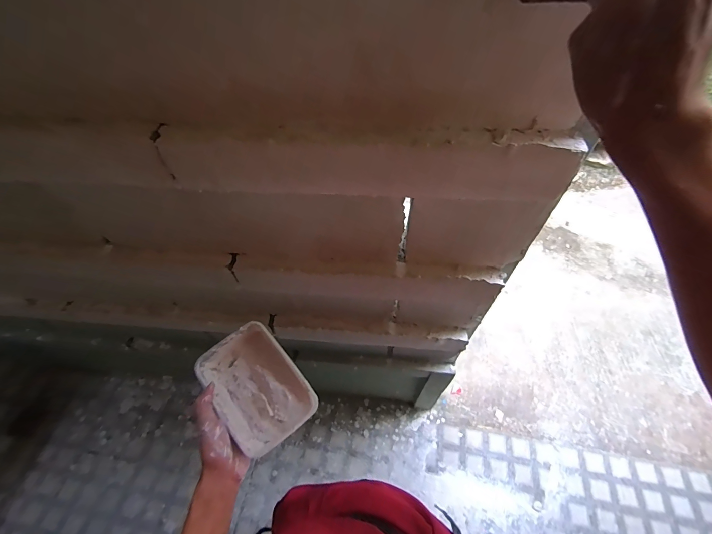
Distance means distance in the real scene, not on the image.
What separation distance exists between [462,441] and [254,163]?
1490 millimetres

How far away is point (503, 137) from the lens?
0.357 metres

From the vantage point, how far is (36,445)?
134.7 cm

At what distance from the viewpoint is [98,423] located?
1.426m

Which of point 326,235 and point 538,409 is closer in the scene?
point 326,235

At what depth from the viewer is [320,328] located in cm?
84.5

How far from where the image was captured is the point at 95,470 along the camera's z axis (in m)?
1.310

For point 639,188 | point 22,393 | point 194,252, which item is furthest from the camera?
point 22,393

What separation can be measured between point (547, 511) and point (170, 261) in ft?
5.395

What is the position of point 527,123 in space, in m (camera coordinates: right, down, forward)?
(0.197, -0.166, 0.360)

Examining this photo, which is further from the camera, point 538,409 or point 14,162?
point 538,409

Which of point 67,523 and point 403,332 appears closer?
point 403,332

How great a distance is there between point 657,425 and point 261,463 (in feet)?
5.908

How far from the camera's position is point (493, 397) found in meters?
1.546

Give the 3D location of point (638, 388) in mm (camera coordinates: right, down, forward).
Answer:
(1422, 610, 1573)

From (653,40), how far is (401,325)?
2.362 ft

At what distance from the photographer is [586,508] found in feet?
4.164

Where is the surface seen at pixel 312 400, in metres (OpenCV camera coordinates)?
(-0.062, 0.192, 0.448)

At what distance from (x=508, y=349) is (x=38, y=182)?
6.221ft

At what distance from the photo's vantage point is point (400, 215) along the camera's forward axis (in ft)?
1.680

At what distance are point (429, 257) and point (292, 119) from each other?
34.5 centimetres

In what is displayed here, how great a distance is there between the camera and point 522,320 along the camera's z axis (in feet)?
5.856

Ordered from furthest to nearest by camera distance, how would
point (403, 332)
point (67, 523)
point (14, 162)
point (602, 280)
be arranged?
point (602, 280) > point (67, 523) > point (403, 332) > point (14, 162)
